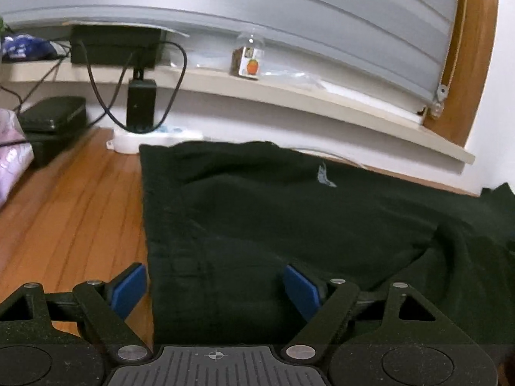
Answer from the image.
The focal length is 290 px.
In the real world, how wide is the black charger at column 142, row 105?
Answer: Best guess: 3.8 centimetres.
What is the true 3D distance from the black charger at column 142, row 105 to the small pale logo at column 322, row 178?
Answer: It comes to 26.9 centimetres.
